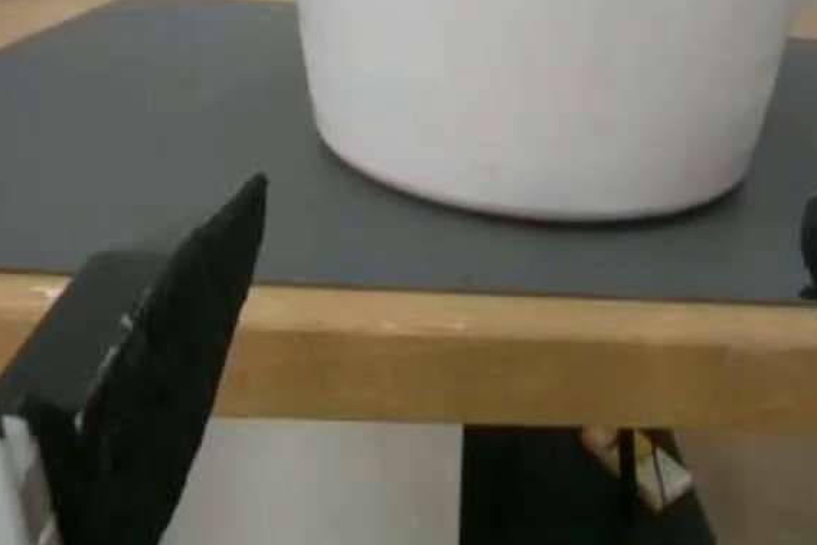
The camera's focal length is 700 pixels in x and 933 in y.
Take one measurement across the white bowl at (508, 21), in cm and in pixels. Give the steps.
Real size ~ 18.1 cm
Edge pixels: (297, 13), (790, 32)
Size in pixels = sqrt((790 - 297)**2 + (32 - 13)**2) = 493 px
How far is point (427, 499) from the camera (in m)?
1.05
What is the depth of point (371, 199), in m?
0.26
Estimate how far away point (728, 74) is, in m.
0.24
